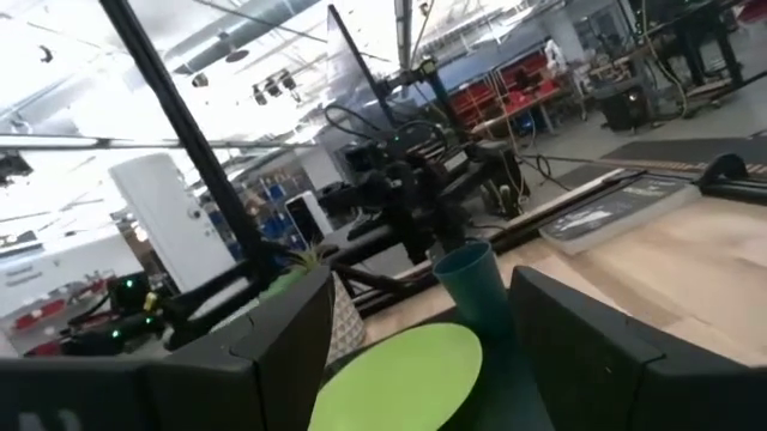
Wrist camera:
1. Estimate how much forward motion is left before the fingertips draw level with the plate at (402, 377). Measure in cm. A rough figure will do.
29 centimeters.
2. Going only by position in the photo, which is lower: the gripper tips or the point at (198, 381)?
The point at (198, 381).
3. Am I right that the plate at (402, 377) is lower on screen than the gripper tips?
Yes.
